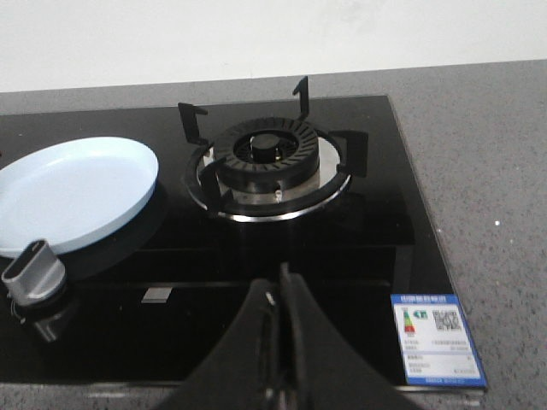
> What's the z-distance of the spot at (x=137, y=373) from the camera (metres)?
Approximately 0.276 m
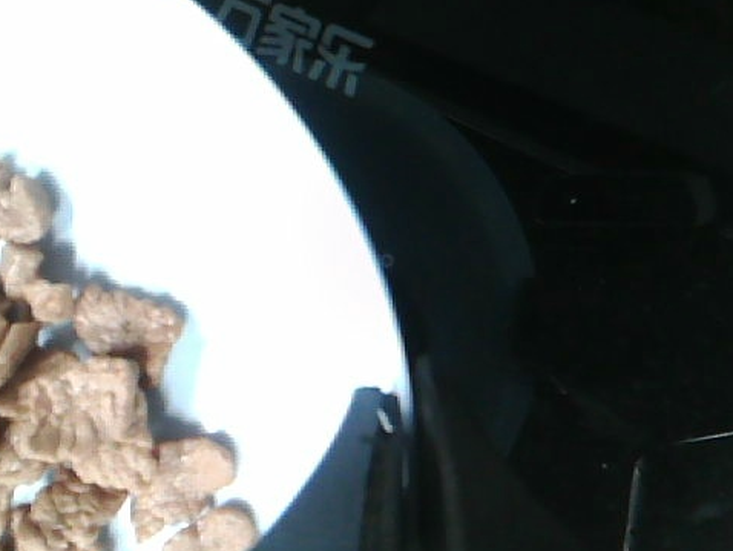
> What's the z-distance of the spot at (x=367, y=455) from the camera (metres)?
Approximately 0.092 m
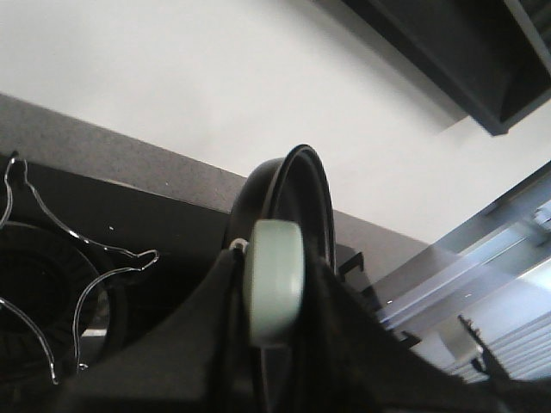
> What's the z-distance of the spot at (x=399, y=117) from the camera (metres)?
Approximately 0.712 m
